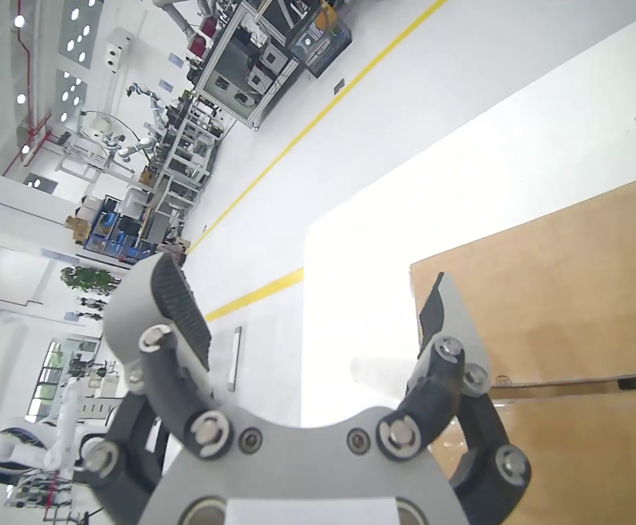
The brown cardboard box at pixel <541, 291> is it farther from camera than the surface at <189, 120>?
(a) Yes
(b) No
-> (b)
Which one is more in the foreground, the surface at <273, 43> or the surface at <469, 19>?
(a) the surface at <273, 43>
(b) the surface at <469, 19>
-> (b)
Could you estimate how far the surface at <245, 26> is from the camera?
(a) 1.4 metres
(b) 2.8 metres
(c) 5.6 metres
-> (b)
